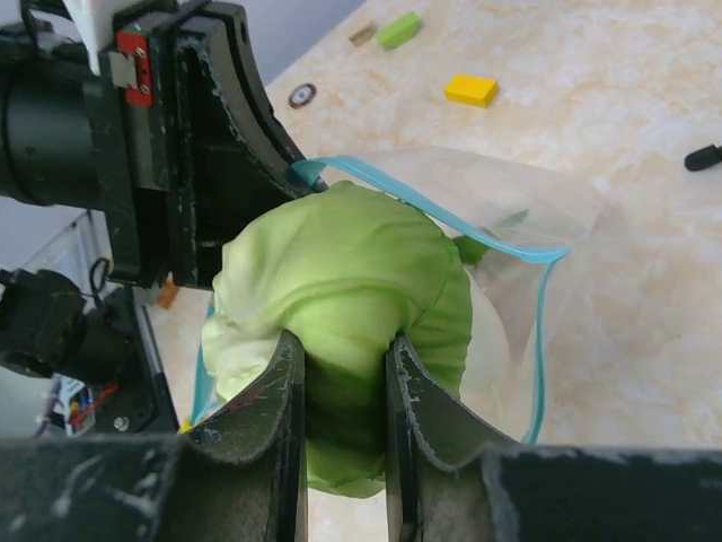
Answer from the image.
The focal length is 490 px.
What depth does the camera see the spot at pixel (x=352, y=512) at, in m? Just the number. 0.343
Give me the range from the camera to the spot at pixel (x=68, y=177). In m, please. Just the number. 0.165
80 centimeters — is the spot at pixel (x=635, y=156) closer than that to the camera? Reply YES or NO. YES
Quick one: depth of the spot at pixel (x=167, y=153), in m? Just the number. 0.152
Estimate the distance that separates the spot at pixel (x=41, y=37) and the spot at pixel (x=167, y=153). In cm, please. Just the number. 6.3
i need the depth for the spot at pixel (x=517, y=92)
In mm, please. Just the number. 465
